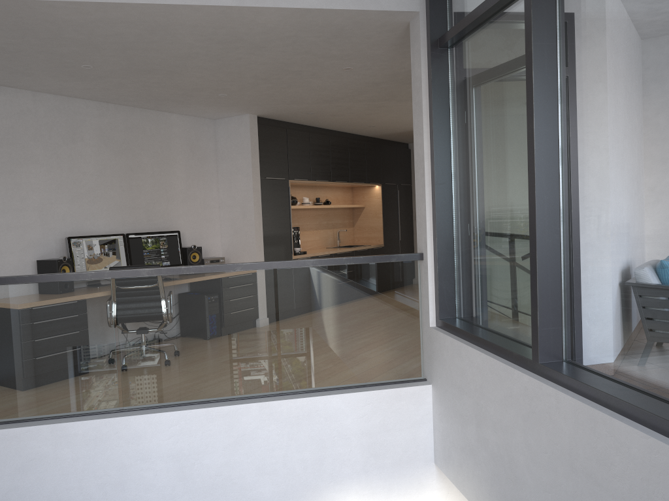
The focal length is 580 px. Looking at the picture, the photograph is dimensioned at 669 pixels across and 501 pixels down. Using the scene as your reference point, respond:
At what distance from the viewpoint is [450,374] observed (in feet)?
11.9

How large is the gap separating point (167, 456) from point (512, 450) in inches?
82.4

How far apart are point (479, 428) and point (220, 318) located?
67.9 inches

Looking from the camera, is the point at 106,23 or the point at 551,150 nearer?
the point at 551,150

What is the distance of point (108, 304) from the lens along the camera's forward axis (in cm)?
361

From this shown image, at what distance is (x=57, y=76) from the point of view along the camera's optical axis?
5.07 metres

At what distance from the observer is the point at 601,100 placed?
2.34 meters

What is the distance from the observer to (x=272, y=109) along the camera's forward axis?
7.00 m

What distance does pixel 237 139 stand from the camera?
24.2 feet

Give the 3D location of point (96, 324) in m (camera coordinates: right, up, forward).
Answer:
(-1.48, -0.46, 3.60)

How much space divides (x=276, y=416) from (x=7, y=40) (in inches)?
126

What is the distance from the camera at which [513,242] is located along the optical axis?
3105mm

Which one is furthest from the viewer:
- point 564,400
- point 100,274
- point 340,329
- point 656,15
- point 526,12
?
point 340,329

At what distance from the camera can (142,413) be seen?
11.8ft

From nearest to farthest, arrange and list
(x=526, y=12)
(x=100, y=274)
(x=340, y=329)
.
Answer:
(x=526, y=12) → (x=100, y=274) → (x=340, y=329)

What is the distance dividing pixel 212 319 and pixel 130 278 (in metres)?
0.57

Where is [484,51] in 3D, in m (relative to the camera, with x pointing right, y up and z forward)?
(0.86, 1.14, 3.31)

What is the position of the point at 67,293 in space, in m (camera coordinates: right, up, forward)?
(-1.64, -0.27, 3.56)

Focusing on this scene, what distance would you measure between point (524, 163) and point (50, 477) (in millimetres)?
3285

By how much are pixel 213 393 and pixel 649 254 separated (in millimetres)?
2705

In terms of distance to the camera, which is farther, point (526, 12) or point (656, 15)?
point (526, 12)

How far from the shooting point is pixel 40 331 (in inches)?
139

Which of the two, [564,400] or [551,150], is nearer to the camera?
[564,400]
